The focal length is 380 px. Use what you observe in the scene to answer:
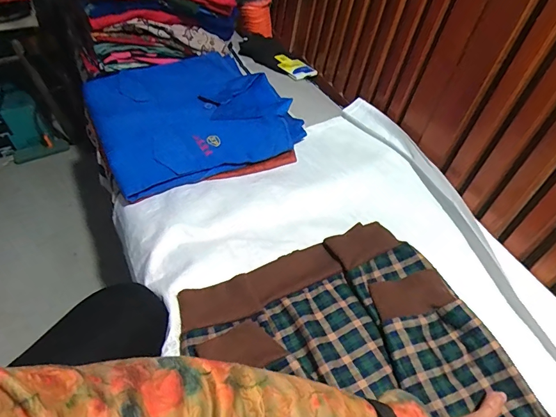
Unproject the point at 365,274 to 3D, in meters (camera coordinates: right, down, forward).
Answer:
(0.114, 0.086, 0.511)

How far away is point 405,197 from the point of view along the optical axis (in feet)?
2.04

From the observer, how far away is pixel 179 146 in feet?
2.07

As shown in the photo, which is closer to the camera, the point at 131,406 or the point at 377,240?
the point at 131,406

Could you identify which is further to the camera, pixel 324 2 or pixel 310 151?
pixel 324 2

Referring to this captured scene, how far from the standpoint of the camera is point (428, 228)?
608 millimetres

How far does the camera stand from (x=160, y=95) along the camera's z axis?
2.468 ft

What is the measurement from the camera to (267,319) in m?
0.46

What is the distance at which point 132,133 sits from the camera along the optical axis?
2.206 feet

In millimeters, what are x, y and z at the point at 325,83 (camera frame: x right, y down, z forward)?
(104, -279, 865)

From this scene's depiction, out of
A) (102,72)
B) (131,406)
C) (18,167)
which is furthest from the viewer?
(18,167)

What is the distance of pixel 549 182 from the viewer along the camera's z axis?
1.633 ft

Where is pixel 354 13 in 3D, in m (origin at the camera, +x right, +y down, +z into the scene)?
(0.147, -0.378, 0.752)

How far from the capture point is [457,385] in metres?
0.43

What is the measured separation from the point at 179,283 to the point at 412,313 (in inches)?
11.54

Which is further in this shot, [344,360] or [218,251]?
[218,251]

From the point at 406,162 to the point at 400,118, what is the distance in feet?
0.27

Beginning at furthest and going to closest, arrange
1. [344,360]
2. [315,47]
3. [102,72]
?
[315,47] > [102,72] > [344,360]

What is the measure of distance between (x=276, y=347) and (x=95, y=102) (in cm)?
63.8

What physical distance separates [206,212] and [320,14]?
1.791ft

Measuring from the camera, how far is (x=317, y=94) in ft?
2.80

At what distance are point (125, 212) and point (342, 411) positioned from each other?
432mm

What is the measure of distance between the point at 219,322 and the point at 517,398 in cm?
33.7
